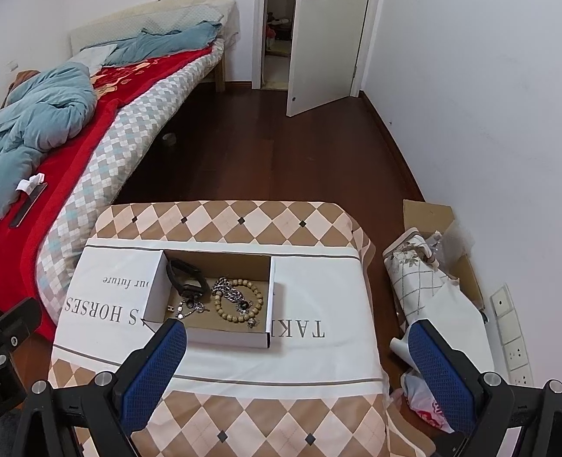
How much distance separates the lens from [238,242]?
498mm

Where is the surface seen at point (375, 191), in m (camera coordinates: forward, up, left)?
(1.323, 0.198, -0.488)

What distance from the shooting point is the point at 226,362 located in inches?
13.90

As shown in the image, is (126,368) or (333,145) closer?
(126,368)

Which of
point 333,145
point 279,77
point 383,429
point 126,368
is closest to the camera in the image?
point 126,368

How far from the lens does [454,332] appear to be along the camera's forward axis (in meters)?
0.616

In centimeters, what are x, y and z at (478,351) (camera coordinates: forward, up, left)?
(55.3, -34.8, -56.4)

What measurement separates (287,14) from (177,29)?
307.3 cm

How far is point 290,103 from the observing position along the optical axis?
5.602 ft

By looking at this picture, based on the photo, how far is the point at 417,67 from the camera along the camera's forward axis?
1.136m

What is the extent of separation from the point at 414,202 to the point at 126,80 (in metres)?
1.559

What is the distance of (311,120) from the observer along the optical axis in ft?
5.814

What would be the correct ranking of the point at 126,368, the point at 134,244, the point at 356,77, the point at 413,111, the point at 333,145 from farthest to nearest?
the point at 356,77, the point at 333,145, the point at 413,111, the point at 134,244, the point at 126,368

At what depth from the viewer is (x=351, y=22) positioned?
1.523 m

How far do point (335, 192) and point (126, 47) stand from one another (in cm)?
195.5

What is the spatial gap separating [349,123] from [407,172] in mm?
674

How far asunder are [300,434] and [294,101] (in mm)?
1834

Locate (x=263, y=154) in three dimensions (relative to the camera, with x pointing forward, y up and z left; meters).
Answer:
(1.464, 0.416, 0.102)

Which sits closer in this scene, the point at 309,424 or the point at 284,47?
the point at 309,424

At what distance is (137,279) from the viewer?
434 millimetres

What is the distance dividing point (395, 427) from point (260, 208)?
1.638ft

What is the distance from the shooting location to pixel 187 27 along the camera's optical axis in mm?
1531

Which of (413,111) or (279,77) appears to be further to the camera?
(279,77)
